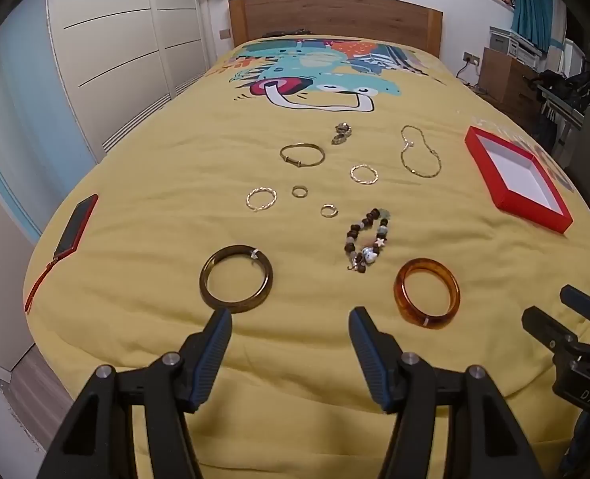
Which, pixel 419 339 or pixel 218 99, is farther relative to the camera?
pixel 218 99

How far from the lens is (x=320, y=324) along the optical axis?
0.673 ft

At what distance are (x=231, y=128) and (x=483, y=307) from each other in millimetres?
503

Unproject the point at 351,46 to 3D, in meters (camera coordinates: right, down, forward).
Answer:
(0.330, -1.126, 1.065)

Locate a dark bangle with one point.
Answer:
(236, 279)

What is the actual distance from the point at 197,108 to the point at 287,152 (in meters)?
0.40

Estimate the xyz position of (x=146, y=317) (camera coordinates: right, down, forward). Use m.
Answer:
(-0.154, 0.080, 0.211)

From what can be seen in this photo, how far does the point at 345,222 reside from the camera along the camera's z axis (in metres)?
0.28

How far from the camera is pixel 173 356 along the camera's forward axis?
70 millimetres

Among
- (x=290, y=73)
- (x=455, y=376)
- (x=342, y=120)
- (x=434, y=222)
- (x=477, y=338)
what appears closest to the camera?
(x=455, y=376)

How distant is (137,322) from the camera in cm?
20.6

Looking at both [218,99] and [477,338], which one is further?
[218,99]

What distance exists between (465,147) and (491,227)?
8.67 inches

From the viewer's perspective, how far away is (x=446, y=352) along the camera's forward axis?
0.17 meters

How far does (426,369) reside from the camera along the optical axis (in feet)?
0.21

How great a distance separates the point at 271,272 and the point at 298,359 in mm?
90

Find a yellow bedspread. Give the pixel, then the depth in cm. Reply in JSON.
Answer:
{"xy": [135, 337], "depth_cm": 19.4}

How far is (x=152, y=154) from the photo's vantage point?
0.43 metres

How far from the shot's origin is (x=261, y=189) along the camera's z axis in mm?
317
